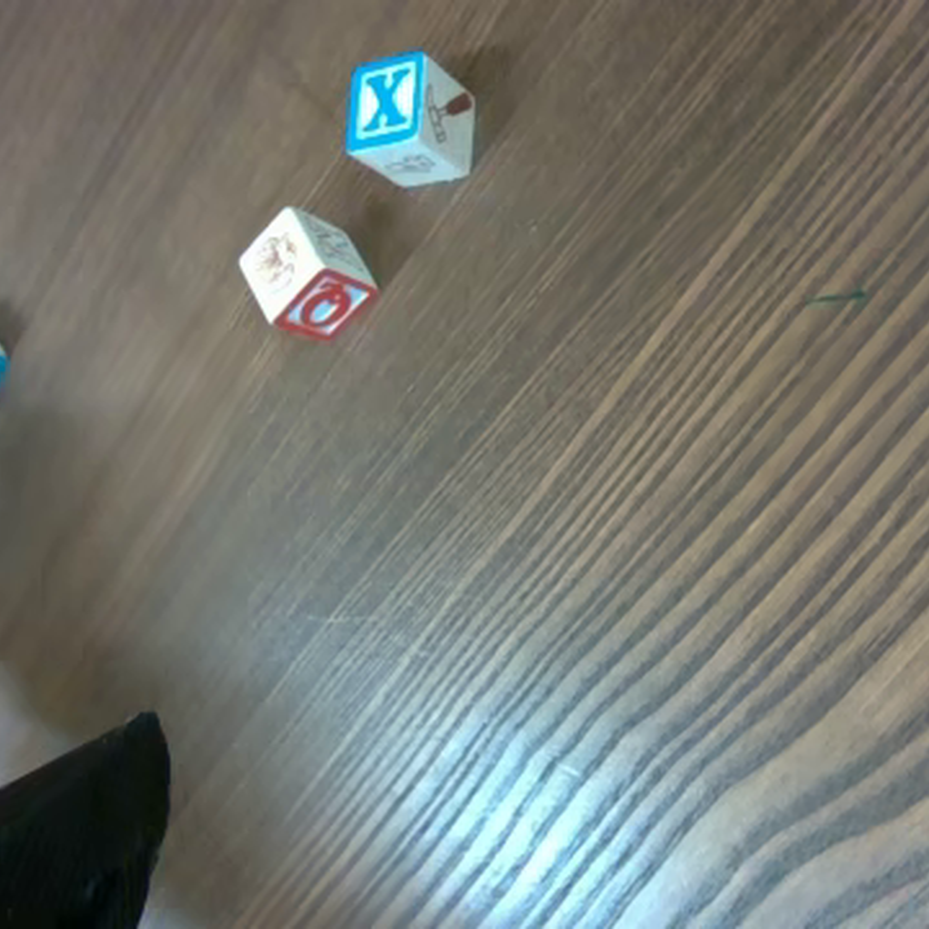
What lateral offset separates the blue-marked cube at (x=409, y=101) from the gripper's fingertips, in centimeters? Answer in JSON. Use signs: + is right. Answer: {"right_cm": -5.2}
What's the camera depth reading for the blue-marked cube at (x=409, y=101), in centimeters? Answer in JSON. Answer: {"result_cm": 26.1}
